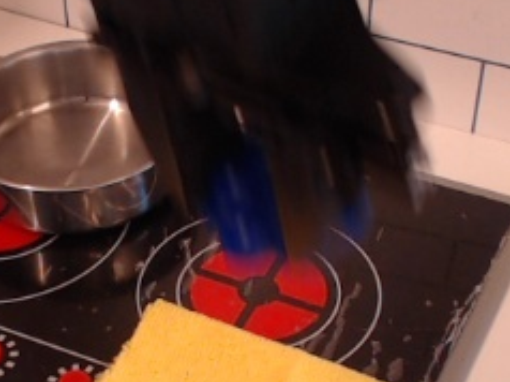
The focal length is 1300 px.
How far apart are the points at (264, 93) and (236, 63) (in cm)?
1.9
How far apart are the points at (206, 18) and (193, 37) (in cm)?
1.0
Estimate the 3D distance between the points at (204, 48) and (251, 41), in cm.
1.6
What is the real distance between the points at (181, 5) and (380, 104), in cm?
5.4
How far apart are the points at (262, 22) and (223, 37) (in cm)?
1.1
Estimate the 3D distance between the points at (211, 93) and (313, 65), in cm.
4.3
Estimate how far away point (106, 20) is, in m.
0.353
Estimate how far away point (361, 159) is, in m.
0.324
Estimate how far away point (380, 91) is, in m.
0.302
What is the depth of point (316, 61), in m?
0.310
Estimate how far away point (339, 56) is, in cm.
31.0
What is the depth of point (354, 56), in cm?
30.9
